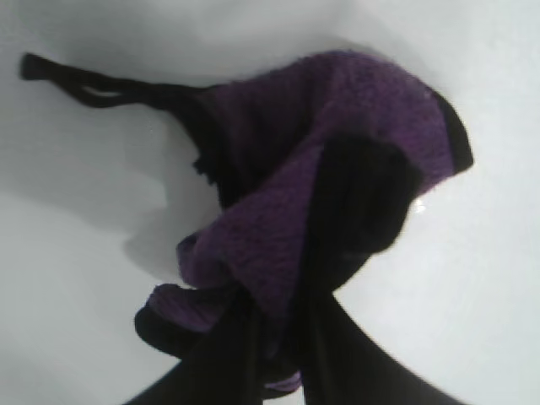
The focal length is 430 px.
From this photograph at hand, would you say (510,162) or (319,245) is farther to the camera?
(510,162)

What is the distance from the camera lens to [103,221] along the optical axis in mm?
163

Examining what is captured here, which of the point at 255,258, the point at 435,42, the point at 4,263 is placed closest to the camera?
the point at 255,258

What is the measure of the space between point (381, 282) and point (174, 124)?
0.100 metres

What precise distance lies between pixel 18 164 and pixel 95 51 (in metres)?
0.051

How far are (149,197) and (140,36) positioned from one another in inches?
2.17

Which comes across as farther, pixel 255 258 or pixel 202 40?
pixel 202 40

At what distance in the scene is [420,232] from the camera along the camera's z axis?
0.163 metres

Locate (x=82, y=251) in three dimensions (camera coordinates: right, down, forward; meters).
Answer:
(-0.074, 0.023, 0.170)

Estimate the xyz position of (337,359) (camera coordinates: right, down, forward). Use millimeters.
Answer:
(11, 29, 75)

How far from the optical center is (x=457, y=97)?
0.144m

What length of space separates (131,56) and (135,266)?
80mm

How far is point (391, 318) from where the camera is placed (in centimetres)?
17.8

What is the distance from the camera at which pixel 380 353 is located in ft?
0.246

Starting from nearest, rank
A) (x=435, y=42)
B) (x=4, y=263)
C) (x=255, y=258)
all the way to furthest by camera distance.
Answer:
(x=255, y=258), (x=435, y=42), (x=4, y=263)

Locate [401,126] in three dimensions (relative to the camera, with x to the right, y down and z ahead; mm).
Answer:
(33, -17, 113)

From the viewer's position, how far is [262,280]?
0.101 meters

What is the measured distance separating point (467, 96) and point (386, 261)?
67 millimetres

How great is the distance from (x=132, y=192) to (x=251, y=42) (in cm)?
6.8

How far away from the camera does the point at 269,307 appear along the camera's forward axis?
0.100 meters

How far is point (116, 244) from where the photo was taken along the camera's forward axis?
0.167 metres

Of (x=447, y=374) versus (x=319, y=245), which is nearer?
(x=319, y=245)

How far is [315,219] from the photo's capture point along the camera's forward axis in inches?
4.05
